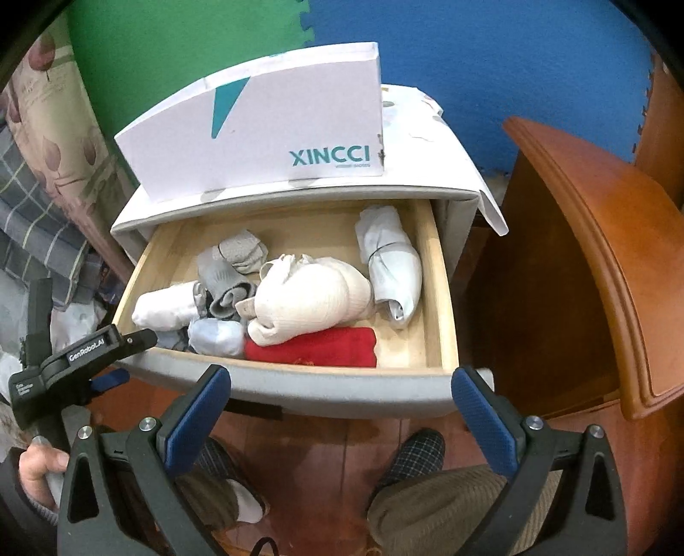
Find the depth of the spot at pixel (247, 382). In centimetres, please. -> 20.5 centimetres
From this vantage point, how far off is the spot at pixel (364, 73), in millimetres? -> 144 millimetres
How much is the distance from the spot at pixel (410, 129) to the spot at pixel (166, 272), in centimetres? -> 43.0 centimetres
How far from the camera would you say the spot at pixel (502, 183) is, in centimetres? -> 59.6 centimetres
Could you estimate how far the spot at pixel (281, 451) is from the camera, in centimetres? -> 52.3 centimetres
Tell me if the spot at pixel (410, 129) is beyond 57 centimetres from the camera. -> no
